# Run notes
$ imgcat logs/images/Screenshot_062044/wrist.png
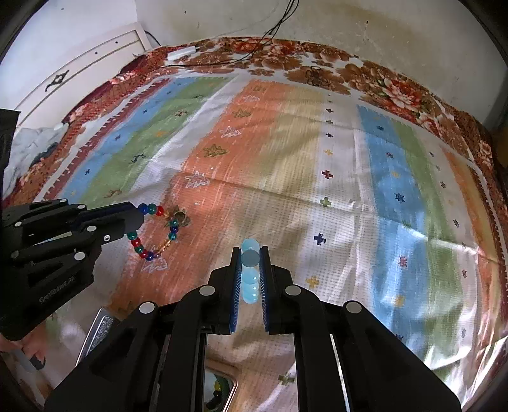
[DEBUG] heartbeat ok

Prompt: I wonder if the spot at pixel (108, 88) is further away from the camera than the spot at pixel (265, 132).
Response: yes

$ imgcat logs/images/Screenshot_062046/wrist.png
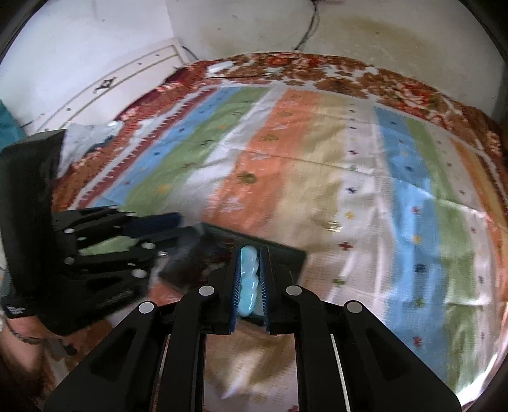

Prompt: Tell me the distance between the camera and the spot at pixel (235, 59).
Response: about 88.4 centimeters

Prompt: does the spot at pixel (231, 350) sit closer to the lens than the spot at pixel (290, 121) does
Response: yes

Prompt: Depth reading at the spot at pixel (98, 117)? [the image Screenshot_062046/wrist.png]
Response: about 64.4 centimeters

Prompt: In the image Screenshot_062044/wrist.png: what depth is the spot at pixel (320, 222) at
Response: about 24.9 centimeters

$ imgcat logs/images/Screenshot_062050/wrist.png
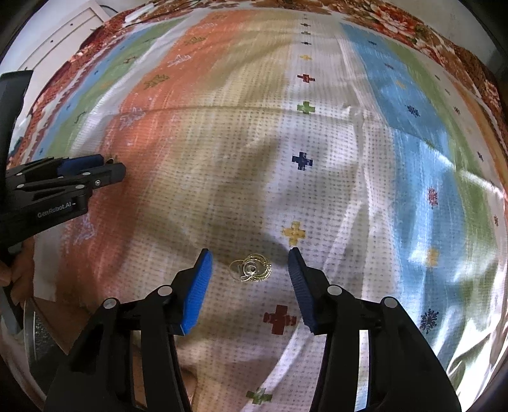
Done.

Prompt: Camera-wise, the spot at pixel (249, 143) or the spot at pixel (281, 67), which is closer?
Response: the spot at pixel (249, 143)

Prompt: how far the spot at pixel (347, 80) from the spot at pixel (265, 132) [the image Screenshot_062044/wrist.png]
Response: about 48.1 centimeters

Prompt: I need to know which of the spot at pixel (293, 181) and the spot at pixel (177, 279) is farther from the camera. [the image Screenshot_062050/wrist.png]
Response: the spot at pixel (293, 181)

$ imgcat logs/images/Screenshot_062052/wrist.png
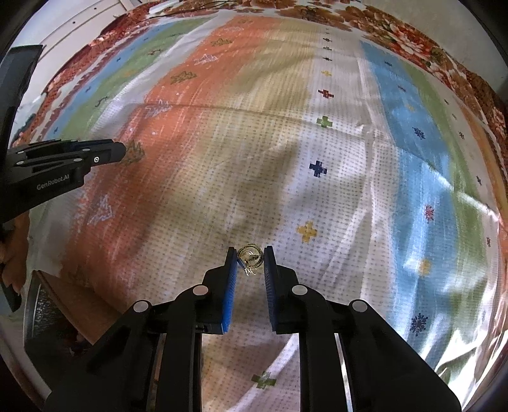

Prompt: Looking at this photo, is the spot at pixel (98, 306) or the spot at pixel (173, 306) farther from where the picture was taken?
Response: the spot at pixel (98, 306)

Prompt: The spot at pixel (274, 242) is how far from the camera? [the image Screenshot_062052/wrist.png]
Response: about 14.2 centimeters

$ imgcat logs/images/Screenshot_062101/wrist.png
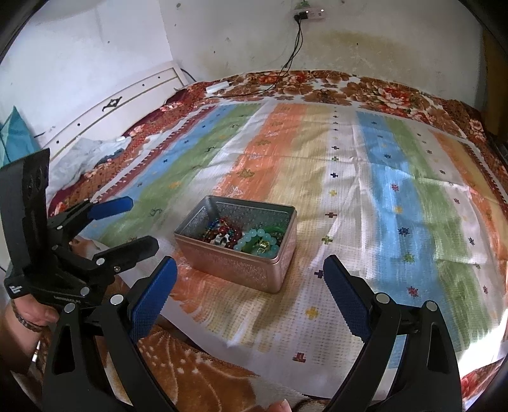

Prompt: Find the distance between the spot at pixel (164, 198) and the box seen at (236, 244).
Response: about 21.6 centimeters

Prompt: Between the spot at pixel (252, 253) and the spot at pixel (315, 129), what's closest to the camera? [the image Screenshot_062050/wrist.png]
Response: the spot at pixel (252, 253)

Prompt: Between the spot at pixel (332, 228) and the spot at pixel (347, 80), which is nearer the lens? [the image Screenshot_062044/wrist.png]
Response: the spot at pixel (332, 228)

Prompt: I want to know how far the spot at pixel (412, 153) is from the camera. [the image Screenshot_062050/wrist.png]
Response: about 13.8 centimeters

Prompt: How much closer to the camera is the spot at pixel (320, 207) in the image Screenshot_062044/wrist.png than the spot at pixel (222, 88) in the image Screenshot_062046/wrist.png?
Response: 44.2 centimeters

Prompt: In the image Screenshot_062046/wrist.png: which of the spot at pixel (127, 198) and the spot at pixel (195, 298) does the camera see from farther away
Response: the spot at pixel (127, 198)

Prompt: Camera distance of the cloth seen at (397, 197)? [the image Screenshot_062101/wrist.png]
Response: about 31.6 centimeters

